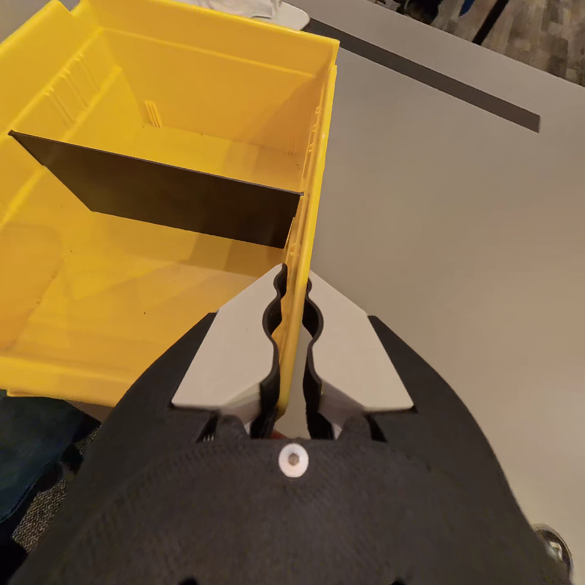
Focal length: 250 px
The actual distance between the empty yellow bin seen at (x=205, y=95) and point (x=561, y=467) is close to 0.45m.
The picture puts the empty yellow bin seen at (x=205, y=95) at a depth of 0.25m.
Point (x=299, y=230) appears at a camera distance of 0.15m.
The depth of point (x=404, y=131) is 0.33m.
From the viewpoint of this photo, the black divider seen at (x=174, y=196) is 0.19m away.
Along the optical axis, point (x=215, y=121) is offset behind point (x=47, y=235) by 0.08m.
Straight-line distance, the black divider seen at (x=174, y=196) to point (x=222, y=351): 0.16m.
